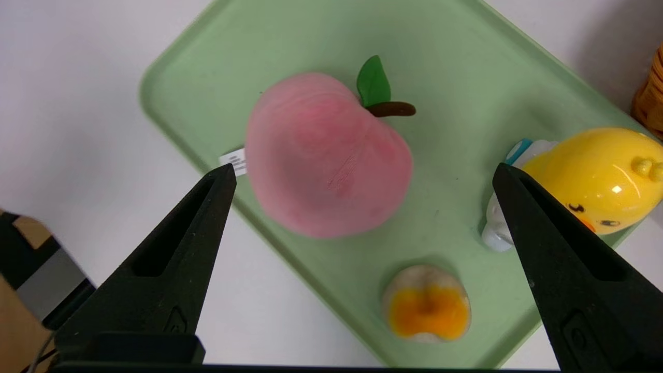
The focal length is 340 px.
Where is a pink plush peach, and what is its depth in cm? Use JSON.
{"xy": [330, 158], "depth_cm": 20.1}
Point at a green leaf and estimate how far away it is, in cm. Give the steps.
Pixel: (374, 88)
Endpoints: (366, 62), (378, 103)
Size in pixels = √((378 − 366)² + (103 − 62)²) = 43 px
Actual size ≈ 3.0 cm
Distance = focal length × actual size / size in pixels = 340 × 3.0 / 43 = 23.7 cm
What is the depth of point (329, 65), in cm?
30.0
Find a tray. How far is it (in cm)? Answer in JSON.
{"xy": [493, 94], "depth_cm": 28.3}
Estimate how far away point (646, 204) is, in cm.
15.6
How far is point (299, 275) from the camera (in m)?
0.275
